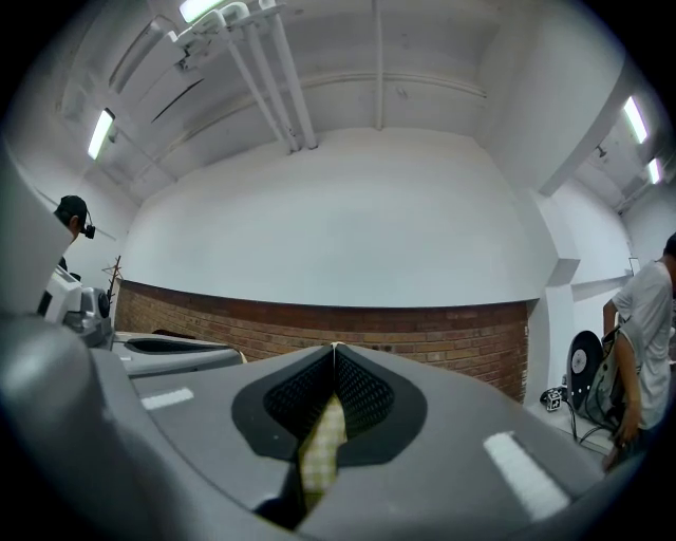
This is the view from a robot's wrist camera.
**Need to know the nearer one: pixel 426,298 or pixel 288,311.**
pixel 426,298

**Work out how far pixel 322,264 is from the camera's viewpoint.**
907 mm

**How far does the camera sit from pixel 465,162?**
1004 mm

**Depth estimate for pixel 299,318, please.**
960 mm

**Compute the depth of pixel 322,173 in camera coordinates.**
1145 mm

**What depth does the camera see pixel 284,227 at?**
1032 mm

